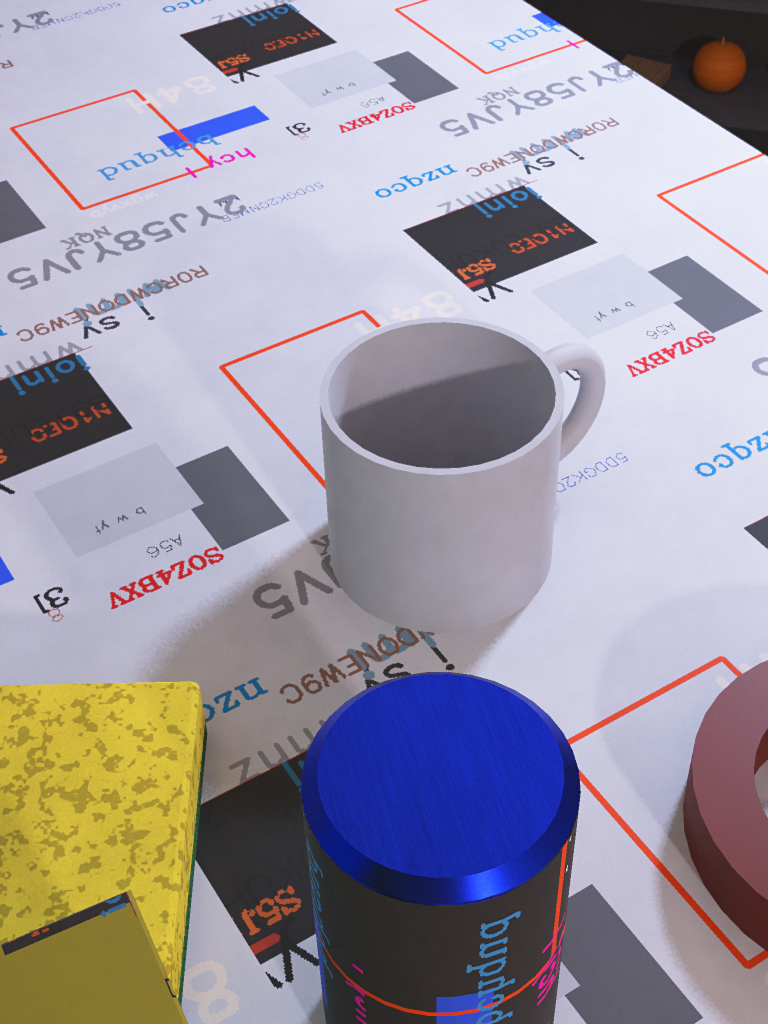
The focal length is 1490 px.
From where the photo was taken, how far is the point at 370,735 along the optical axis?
0.357 m

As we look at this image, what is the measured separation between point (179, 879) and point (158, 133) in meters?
0.477

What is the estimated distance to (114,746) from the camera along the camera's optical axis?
1.556 ft

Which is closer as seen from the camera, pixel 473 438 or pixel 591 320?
pixel 473 438

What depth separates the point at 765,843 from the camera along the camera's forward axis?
0.447m

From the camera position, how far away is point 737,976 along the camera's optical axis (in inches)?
17.41

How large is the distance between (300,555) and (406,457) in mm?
59

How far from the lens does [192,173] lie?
768 mm

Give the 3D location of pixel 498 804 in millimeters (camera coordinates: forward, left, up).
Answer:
(342, -26, -67)

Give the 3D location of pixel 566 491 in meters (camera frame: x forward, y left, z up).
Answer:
(0.592, -0.073, 0.008)

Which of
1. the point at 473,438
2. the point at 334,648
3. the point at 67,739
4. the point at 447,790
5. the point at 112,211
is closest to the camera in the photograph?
the point at 447,790

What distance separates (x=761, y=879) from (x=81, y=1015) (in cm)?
24.3

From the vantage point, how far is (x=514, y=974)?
0.361m

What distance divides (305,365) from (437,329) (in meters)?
0.119

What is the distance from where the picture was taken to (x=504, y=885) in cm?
33.1

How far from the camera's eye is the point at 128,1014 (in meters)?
0.259

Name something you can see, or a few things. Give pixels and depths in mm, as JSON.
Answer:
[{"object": "can", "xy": [440, 853], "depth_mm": 333}]

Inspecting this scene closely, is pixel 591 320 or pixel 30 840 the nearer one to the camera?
pixel 30 840
